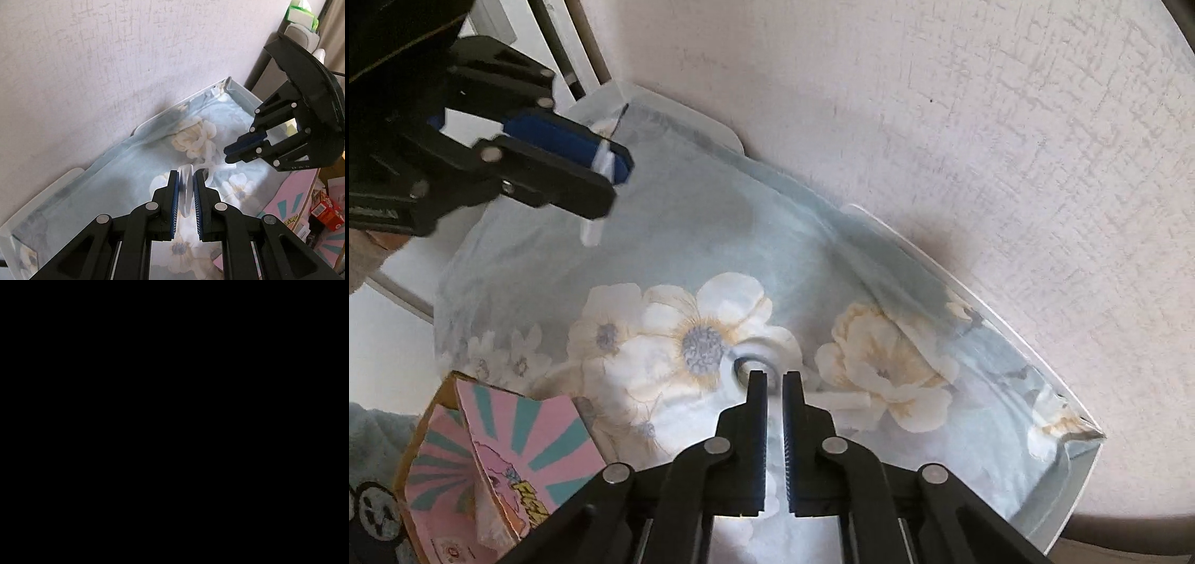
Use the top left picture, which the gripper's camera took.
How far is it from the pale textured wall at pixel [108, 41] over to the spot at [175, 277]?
Approx. 12.2 in

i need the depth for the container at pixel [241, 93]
Approx. 13.7 in

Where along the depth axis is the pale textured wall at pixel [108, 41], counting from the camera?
Approx. 5.1 in

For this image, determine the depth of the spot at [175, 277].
Approx. 6.6 in

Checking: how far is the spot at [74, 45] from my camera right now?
Approx. 4.2 in

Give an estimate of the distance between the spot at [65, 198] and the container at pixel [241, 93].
Approx. 16.8 in

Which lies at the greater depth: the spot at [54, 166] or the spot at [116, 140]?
The spot at [116, 140]

